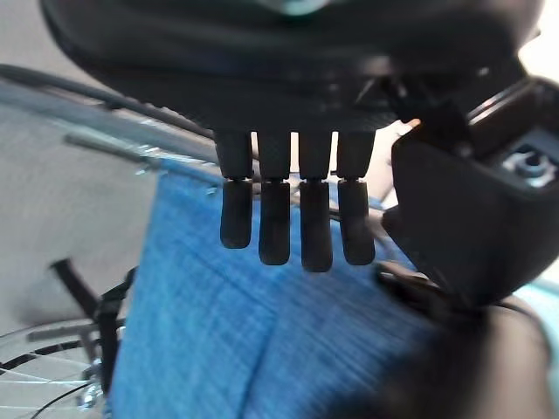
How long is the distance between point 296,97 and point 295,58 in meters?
0.01

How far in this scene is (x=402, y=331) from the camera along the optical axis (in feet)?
0.46

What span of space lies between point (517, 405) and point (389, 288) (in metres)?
0.07

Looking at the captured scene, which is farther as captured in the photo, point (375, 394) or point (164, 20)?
point (375, 394)

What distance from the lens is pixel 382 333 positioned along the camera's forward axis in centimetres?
14.8

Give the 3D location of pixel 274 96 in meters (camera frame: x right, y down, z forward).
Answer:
(-0.004, -0.028, 0.061)

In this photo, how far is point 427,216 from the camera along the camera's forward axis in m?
0.07

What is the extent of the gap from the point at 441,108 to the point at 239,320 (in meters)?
0.22

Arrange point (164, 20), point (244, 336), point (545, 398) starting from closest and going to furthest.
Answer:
point (164, 20), point (545, 398), point (244, 336)

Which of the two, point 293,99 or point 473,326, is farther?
point 473,326

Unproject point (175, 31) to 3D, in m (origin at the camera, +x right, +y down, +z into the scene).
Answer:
(-0.020, -0.032, 0.045)

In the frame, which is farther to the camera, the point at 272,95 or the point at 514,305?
the point at 514,305

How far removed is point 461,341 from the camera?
0.320 ft

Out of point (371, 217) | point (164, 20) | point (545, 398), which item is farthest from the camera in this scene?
point (371, 217)

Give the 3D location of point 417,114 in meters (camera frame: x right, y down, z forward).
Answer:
(0.029, -0.024, 0.061)

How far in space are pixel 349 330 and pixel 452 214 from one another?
0.12 m

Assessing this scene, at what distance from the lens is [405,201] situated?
2.78 inches

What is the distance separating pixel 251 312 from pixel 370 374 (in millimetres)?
110

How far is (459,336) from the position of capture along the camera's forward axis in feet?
0.32

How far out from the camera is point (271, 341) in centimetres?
20.7

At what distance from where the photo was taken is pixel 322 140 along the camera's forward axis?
0.374ft

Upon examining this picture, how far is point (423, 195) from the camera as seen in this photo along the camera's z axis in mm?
65

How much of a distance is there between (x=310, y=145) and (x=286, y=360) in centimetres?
15.7
